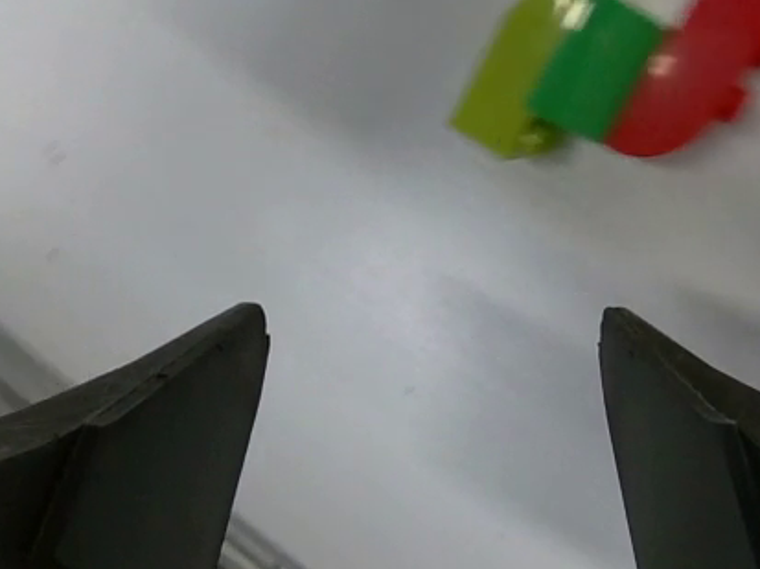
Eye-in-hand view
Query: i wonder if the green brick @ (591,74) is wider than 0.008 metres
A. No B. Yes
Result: B. Yes
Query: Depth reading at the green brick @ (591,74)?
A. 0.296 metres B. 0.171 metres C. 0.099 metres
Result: B. 0.171 metres
